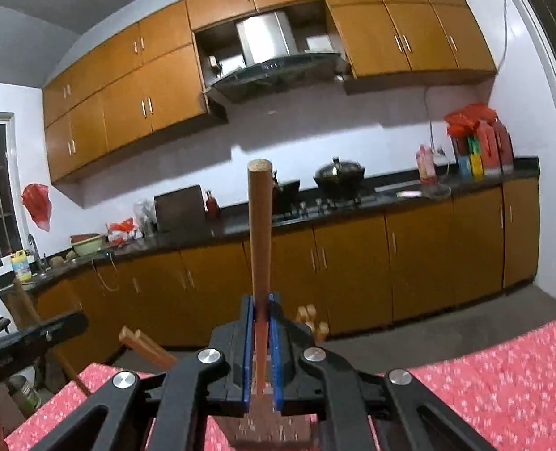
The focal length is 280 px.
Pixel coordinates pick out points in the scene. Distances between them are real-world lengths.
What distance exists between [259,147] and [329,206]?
74.3cm

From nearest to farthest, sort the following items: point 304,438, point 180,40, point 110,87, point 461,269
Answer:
point 304,438
point 461,269
point 180,40
point 110,87

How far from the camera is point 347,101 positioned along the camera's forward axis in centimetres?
176.0

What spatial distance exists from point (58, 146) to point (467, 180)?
3.018m

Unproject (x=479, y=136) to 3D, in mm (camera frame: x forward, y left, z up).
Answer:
(1377, -1318, 580)

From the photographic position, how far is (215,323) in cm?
156.2

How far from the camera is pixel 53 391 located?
1109 mm

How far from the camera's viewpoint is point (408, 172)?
1.772 metres

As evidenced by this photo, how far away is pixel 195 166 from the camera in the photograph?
1.983 m

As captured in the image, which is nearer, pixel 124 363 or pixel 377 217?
pixel 377 217

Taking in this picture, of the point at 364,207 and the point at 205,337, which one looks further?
the point at 205,337

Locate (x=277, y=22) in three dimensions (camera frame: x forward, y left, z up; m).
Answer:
(1.424, -0.016, 1.303)

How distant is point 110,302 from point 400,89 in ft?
8.471

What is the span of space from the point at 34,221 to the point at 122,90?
1.269 meters

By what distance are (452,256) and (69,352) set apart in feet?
7.646

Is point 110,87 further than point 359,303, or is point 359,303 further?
point 110,87

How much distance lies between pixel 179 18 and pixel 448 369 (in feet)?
7.198

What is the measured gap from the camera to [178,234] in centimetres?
176.7

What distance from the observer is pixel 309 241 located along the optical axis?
4.587 ft

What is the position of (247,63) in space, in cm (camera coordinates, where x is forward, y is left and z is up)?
(152.0, 18.0, 102.7)

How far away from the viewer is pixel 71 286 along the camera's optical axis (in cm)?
137.8

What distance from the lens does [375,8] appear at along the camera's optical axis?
4.156 feet

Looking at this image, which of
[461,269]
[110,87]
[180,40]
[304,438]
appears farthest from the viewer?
[110,87]
